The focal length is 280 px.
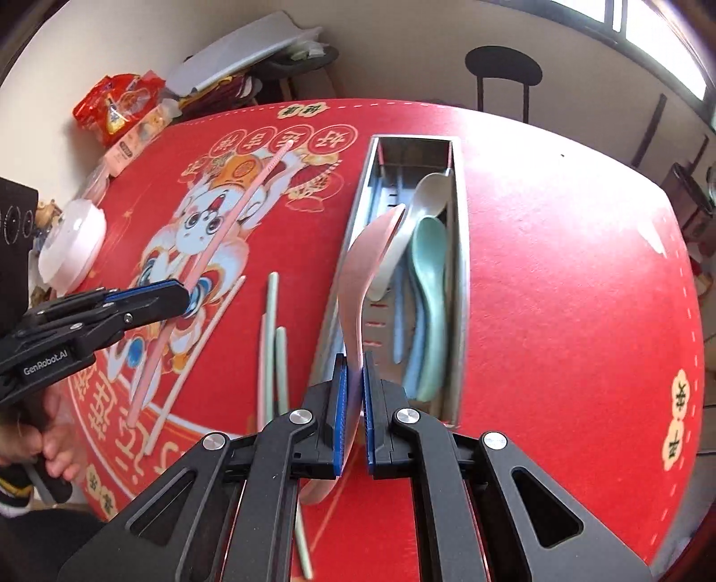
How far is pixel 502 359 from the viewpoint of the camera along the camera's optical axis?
7.53 inches

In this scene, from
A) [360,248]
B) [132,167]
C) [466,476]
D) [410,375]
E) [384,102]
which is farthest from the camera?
[132,167]

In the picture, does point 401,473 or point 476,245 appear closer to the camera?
point 401,473

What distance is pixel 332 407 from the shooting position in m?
0.085

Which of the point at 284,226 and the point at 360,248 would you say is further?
the point at 284,226

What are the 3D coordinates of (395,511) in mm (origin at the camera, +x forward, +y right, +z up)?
(157, 31, -157)

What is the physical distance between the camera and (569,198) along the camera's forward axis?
242mm

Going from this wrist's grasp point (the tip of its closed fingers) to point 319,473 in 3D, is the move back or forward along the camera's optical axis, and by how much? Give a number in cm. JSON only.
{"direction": "back", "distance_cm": 6.4}

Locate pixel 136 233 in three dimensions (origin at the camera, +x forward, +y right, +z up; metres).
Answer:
(0.359, -0.372, 0.110)

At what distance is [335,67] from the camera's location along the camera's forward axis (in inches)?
33.54

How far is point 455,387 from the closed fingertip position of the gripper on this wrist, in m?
0.069

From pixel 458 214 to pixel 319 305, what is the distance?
0.464 ft

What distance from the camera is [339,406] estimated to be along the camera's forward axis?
8.7 cm

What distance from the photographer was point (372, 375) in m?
0.102

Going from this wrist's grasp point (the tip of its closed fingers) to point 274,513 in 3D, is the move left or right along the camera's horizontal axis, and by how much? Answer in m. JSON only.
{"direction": "left", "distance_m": 0.018}

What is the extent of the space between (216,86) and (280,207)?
69.7cm

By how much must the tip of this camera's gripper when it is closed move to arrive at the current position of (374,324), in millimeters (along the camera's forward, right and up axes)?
(94, 17, 15)

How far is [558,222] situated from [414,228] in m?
0.174

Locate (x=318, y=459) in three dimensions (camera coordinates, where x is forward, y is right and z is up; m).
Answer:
(0.066, -0.009, -0.044)

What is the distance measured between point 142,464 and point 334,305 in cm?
28.2

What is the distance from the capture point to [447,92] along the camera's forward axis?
837 mm

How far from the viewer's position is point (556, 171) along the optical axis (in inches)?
10.32

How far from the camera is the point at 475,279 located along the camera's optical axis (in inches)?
8.81

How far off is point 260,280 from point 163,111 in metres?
0.801

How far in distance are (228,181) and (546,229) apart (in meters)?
0.415

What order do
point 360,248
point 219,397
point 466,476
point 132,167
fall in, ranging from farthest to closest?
point 132,167
point 219,397
point 360,248
point 466,476

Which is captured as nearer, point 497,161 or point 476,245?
point 476,245
